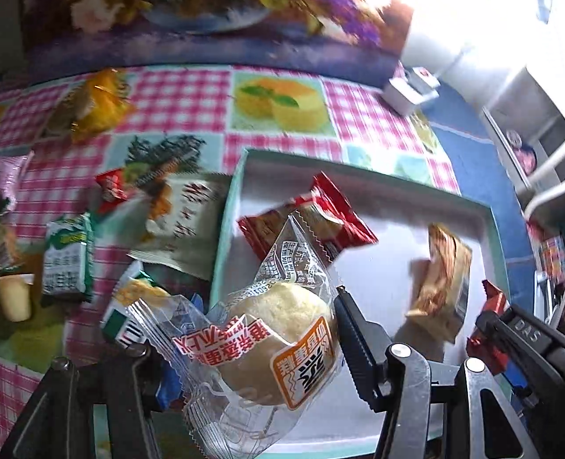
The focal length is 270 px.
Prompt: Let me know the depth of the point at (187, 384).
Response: I'd say 7.9 centimeters.

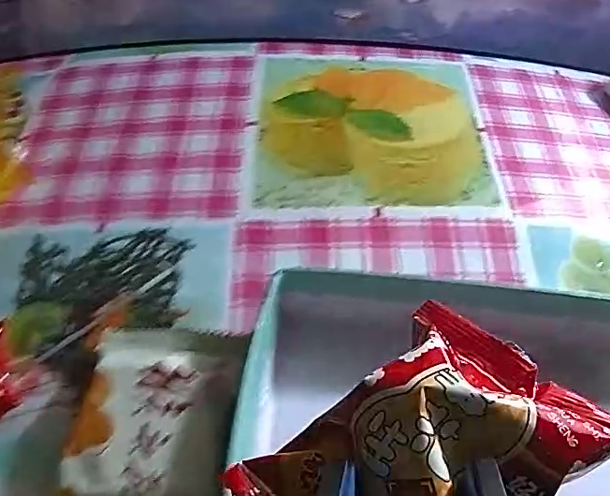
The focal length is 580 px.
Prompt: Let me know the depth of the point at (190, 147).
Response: I'd say 27.5 centimeters.

